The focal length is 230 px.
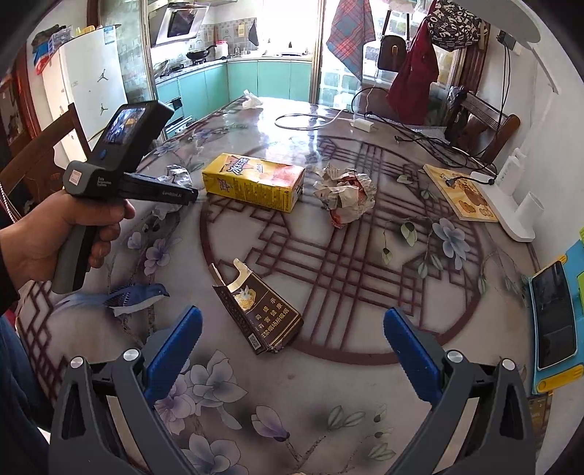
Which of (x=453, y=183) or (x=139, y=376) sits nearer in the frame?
(x=139, y=376)

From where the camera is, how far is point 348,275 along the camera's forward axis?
0.763 feet

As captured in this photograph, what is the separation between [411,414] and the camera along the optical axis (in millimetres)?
140

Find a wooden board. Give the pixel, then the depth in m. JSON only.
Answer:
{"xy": [460, 193], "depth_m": 0.338}

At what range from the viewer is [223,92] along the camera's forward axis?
2237 millimetres

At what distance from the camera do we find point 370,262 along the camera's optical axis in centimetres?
24.3

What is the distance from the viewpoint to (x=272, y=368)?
172 mm

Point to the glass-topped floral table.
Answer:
[328,383]

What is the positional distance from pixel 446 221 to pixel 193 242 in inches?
14.50

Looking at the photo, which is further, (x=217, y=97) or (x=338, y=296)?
(x=217, y=97)

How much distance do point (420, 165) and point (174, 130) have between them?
2008 mm

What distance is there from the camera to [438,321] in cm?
19.7

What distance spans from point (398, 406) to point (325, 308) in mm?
122

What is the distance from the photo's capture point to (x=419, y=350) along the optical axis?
7.1 cm

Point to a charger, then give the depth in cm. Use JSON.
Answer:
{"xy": [361, 128], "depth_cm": 47.4}

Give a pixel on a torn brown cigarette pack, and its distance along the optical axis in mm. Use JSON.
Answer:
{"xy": [255, 311], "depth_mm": 191}

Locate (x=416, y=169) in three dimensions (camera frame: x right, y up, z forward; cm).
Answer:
(24.8, 15.4, 38.2)

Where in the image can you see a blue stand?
(541, 381)

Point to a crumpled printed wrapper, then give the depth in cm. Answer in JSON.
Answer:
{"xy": [347, 193], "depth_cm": 23.1}

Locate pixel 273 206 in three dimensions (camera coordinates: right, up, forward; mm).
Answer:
(-25, 51, 282)

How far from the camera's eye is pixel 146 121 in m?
0.154

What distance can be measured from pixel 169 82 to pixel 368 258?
2.295 m

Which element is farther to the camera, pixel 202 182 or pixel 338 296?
pixel 202 182
